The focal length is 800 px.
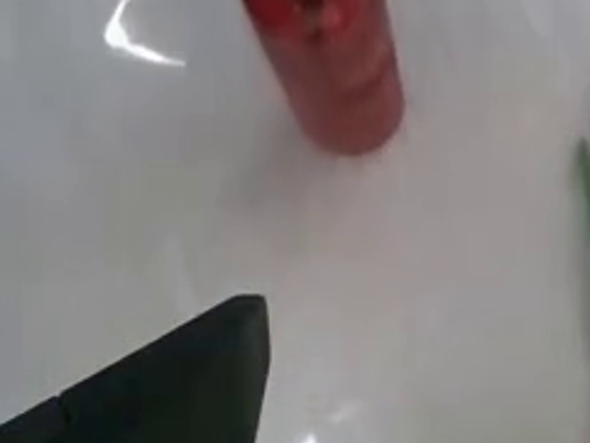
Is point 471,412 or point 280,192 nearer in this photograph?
point 471,412

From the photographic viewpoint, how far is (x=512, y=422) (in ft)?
1.11

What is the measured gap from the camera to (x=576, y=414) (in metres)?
0.33

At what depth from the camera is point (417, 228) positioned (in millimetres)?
371

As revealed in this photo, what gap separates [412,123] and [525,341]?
11.9cm

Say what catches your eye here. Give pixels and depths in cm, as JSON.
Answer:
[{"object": "vase", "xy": [326, 42], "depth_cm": 28.1}]

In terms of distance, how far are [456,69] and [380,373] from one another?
154 mm

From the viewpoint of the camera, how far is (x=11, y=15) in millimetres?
453

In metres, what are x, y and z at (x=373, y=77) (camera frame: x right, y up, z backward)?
(0.032, 0.058, -0.317)

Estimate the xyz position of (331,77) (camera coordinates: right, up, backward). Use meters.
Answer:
(0.015, 0.055, -0.306)

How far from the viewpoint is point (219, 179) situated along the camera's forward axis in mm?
400

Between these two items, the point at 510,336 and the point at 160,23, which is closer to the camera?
the point at 510,336

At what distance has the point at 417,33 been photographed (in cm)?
40.1

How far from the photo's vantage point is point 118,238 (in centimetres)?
40.2

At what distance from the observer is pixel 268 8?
279 millimetres

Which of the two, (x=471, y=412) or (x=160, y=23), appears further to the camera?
(x=160, y=23)

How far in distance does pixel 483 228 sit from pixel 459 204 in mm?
17

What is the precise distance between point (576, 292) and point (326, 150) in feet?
0.45
